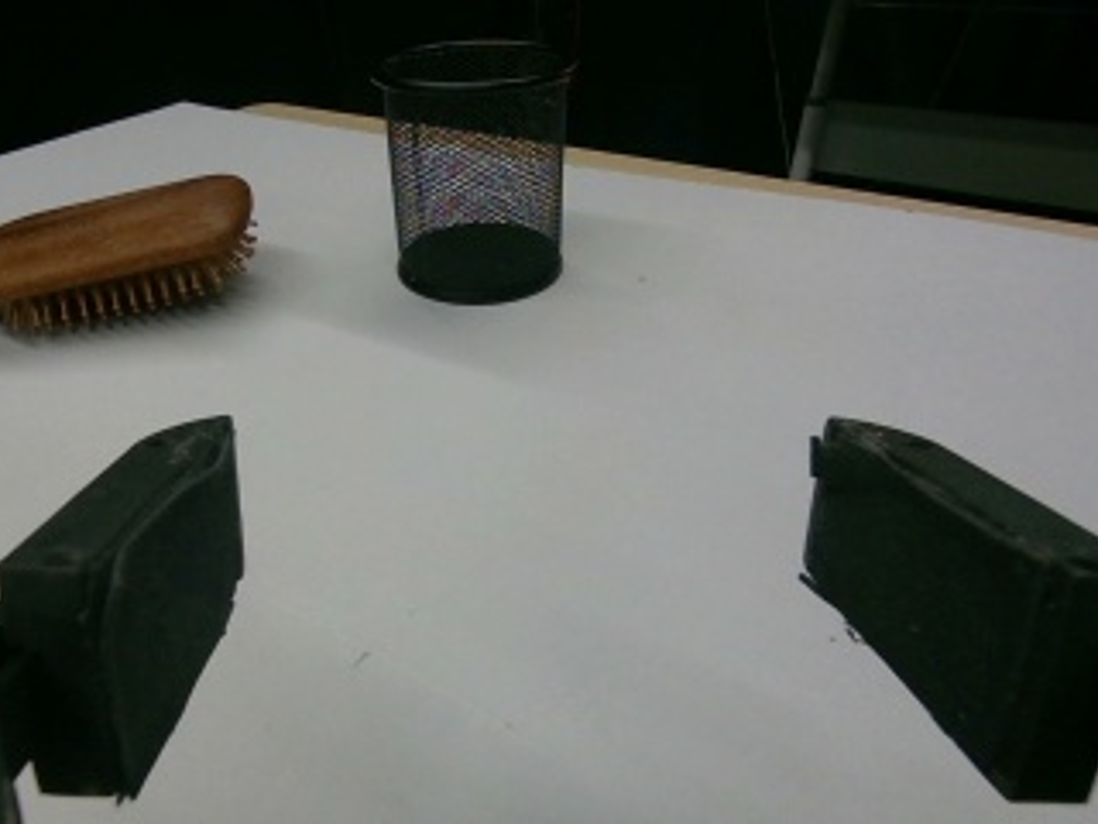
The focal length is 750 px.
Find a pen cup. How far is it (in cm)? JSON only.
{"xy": [478, 90], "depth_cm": 28.8}
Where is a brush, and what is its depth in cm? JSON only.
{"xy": [135, 252], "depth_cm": 31.8}
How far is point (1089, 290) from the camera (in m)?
0.337
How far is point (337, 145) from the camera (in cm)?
55.6
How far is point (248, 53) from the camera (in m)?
1.539
